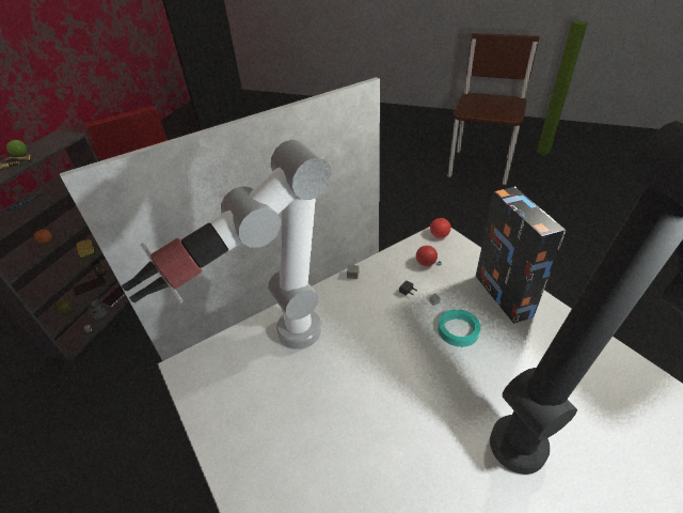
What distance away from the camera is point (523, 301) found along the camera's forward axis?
1063 mm

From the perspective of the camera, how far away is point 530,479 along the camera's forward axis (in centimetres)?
83.3

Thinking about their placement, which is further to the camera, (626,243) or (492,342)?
(492,342)

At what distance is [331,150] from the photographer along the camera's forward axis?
1.48 m

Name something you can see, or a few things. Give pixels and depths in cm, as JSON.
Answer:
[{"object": "box", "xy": [518, 252], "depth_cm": 102.0}]

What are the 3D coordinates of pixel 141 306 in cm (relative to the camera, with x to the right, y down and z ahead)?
(-64.1, 15.9, 138.5)

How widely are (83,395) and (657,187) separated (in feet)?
7.23

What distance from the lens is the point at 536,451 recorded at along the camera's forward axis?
0.84 metres

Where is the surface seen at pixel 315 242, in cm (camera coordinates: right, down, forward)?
(-10.1, -5.6, 167.9)

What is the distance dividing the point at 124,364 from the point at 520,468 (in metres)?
1.84

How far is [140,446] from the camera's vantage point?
5.730 feet

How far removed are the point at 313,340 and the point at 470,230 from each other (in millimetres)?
1838

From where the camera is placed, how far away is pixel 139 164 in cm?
114.5

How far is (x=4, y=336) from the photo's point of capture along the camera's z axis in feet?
7.29

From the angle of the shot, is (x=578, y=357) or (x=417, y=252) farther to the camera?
(x=417, y=252)

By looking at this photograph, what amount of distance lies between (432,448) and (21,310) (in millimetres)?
1830

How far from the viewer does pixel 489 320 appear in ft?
3.70

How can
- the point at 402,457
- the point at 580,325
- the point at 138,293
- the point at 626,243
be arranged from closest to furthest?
1. the point at 626,243
2. the point at 580,325
3. the point at 138,293
4. the point at 402,457
